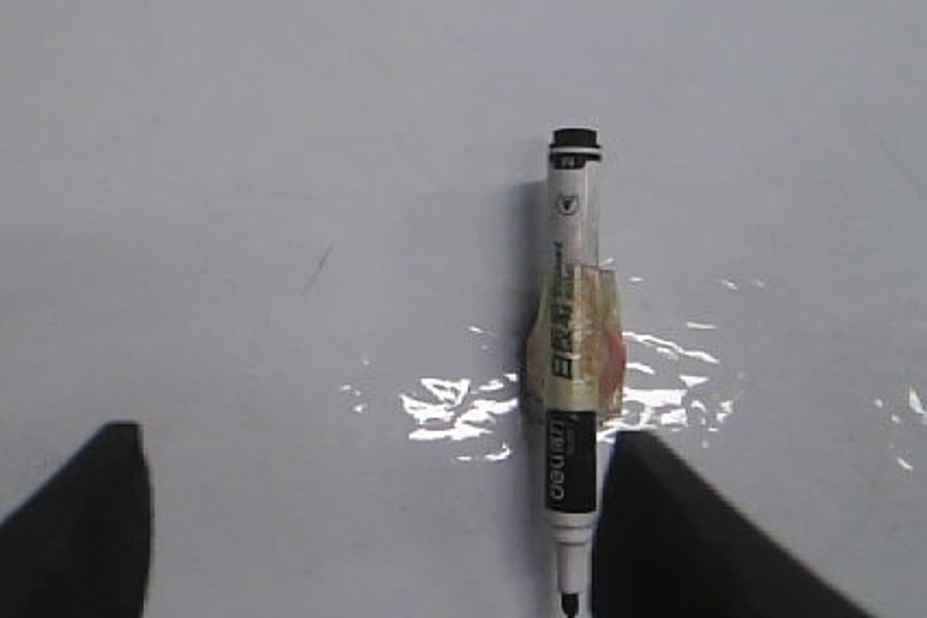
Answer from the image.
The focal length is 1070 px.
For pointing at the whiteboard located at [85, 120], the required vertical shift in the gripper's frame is down.
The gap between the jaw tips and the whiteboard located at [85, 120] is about 24.0 cm.
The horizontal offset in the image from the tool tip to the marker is 6.0 cm right.
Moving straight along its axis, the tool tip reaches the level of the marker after 17.9 cm.
